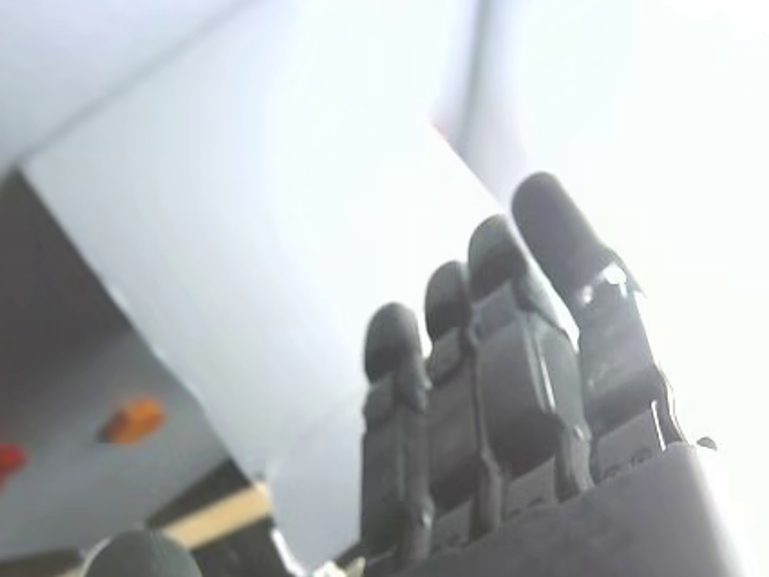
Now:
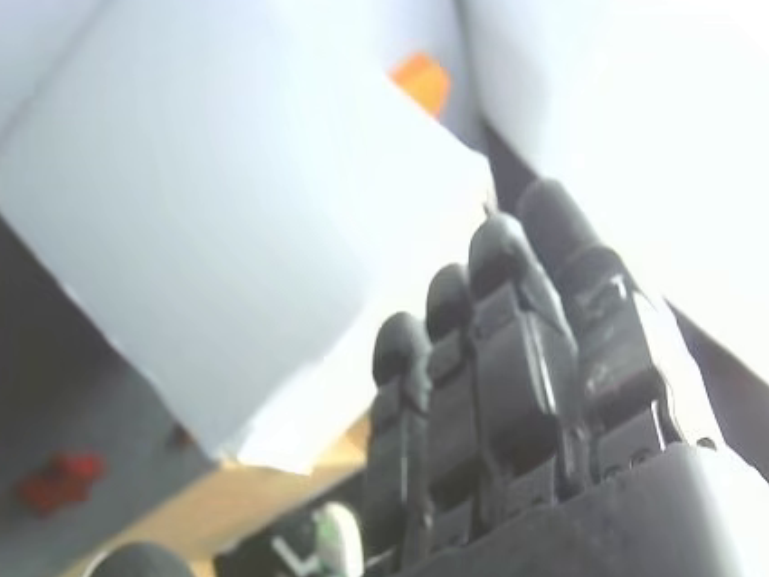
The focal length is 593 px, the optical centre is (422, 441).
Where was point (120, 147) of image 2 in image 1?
[197, 172]
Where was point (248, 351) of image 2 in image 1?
[309, 393]
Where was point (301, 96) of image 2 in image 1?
[390, 173]
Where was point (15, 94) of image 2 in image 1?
[88, 91]
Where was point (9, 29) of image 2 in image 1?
[107, 33]
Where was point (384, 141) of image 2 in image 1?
[462, 232]
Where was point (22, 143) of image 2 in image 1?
[83, 140]
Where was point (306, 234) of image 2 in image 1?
[381, 297]
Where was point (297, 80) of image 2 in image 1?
[388, 158]
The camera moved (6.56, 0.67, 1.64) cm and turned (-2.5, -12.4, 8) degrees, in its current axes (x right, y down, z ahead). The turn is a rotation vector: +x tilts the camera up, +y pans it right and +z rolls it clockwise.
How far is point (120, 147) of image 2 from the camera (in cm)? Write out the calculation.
Same point in image 1: (197, 172)
Lens distortion: small
Corrected for the turn = (197, 172) rotated by (2.5, 12.4, -8) degrees = (297, 182)
Shift in x = 297 - 120 = 177 px
Pixels from centre = 297 - 422 = -125 px
Depth = (focal length × move right - pixels from centre × move ahead) / shift = (593 × 6.56 - (-125) × 1.64) / 177 = (3890.08 - (-205)) / 177 = 4095.08 / 177 = 23.1 cm
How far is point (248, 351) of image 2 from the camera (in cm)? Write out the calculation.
Same point in image 1: (309, 393)
Lens distortion: small
Corrected for the turn = (309, 393) rotated by (2.5, 12.4, -8) degrees = (431, 375)
Shift in x = 431 - 248 = 183 px
Pixels from centre = 431 - 422 = 9 px
Depth = (focal length × move right - pixels from centre × move ahead) / shift = (593 × 6.56 - 9 × 1.64) / 183 = (3890.08 - 14.76) / 183 = 3875.32 / 183 = 21.2 cm
